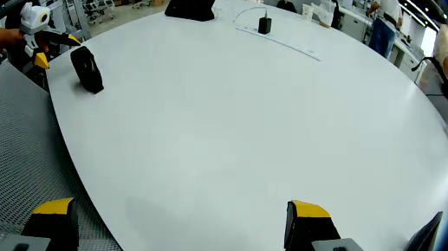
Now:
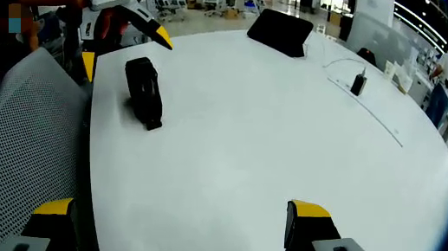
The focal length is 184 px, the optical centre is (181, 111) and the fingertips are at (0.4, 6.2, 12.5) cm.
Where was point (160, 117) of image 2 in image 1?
[101, 83]
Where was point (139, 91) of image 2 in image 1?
[83, 68]
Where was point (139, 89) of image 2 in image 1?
[82, 67]
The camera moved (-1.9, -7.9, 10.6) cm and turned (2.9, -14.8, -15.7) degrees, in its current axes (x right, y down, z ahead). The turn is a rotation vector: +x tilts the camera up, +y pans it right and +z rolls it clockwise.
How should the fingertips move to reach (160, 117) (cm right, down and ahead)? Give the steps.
Match in image 1: (101, 83)
Lens distortion: too large to triangulate
Depth by eye: about 28.2 cm
Right of the camera: about -3.4 cm
Down from the camera: about 1.0 cm
From the fingertips = (right, down, depth) - fingertips = (-3.4, 1.0, 28.2) - (0.4, 6.2, 12.5) = (-3.8, -5.2, 15.7) cm
Would closing now pinch that exact spot? no
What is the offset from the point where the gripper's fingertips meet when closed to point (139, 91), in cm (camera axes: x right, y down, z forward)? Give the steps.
Match in image 1: (83, 68)
Lens distortion: too large to triangulate
Depth by eye: about 27.2 cm
Right of the camera: about -6.4 cm
Down from the camera: about -3.0 cm
From the fingertips = (right, down, depth) - fingertips = (-6.4, -3.0, 27.2) - (0.4, 6.2, 12.5) = (-6.8, -9.2, 14.7) cm
Would closing now pinch that exact spot? no
